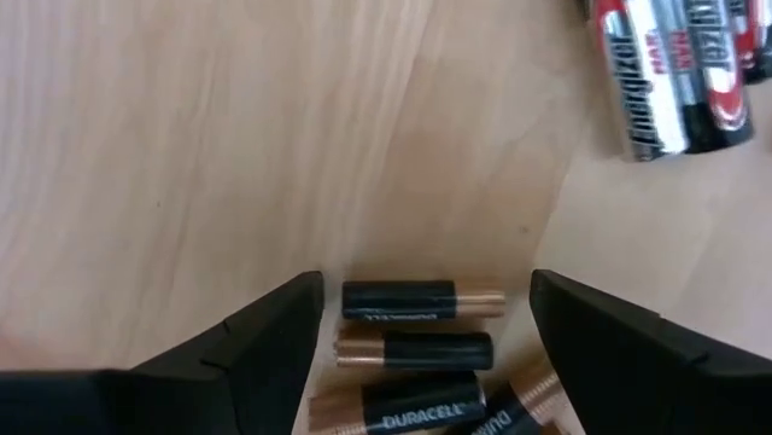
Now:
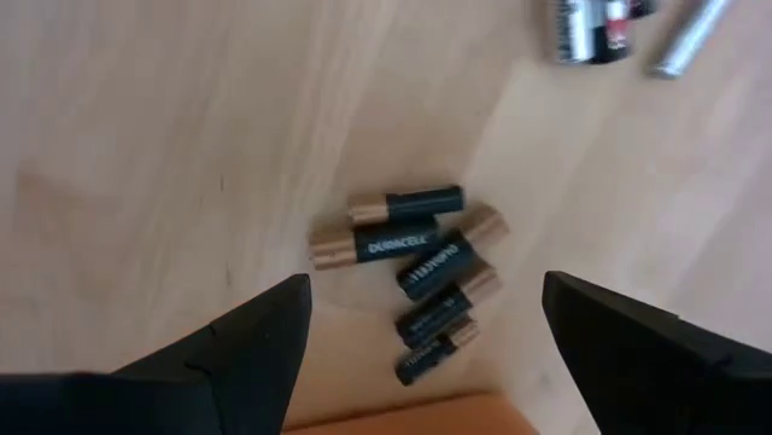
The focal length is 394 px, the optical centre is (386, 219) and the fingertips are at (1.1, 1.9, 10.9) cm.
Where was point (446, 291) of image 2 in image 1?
out of view
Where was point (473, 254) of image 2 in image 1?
[534, 423]
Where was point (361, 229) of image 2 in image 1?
[372, 393]
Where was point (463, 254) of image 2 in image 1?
[519, 425]
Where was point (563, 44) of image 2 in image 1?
[642, 134]
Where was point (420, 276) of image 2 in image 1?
out of view
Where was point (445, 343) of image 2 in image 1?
out of view
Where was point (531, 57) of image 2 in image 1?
[593, 155]
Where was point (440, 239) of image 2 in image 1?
[483, 405]
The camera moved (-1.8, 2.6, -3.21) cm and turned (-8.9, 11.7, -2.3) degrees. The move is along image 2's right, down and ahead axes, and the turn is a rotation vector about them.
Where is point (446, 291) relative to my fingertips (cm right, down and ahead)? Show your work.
Match in image 1: out of view, so can't triangulate
Estimated depth: about 15.9 cm
Right of the camera = (x - centre x) * depth / focal length = (446 - 386) * 15.9 / 394 = 2.4 cm
Down from the camera = (y - centre y) * depth / focal length = (291 - 219) * 15.9 / 394 = 2.9 cm
From the fingertips = (right, down, depth) - fingertips = (2.4, 2.9, 15.9) - (1.1, 1.9, 10.9) = (1.3, 1.0, 5.0) cm
Is that point where the fingertips would close? no
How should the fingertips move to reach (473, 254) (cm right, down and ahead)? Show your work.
Match in image 1: (534, 423)
Lens distortion: small
Corrected for the turn = (534, 423) rotated by (8.9, -11.7, 2.3) degrees = (435, 346)
Parallax in y = 346 - 254 = 92 px
Pixels from centre = 346 - 219 = 127 px
Depth = (focal length * move down - pixels from centre * move ahead) / parallax = (394 * 2.6 - 127 * (-3.21)) / 92 = (1024.4 - (-407.67)) / 92 = 1432.07 / 92 = 15.6 cm
Right of the camera = (x - centre x) * depth / focal length = (473 - 386) * 15.6 / 394 = 3.4 cm
Down from the camera = (y - centre y) * depth / focal length = (254 - 219) * 15.6 / 394 = 1.4 cm
From the fingertips = (right, down, depth) - fingertips = (3.4, 1.4, 15.6) - (1.1, 1.9, 10.9) = (2.3, -0.5, 4.7) cm
Is that point where the fingertips would close? no
